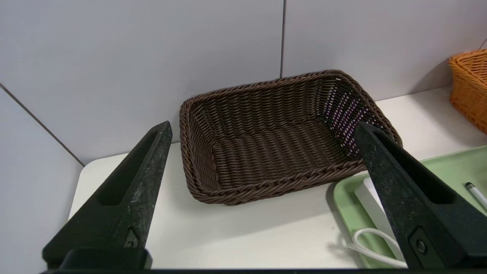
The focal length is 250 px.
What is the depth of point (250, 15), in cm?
33.8
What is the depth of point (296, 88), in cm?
43.3
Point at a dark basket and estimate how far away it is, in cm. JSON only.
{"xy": [273, 140], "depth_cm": 46.4}
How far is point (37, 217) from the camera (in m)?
0.35
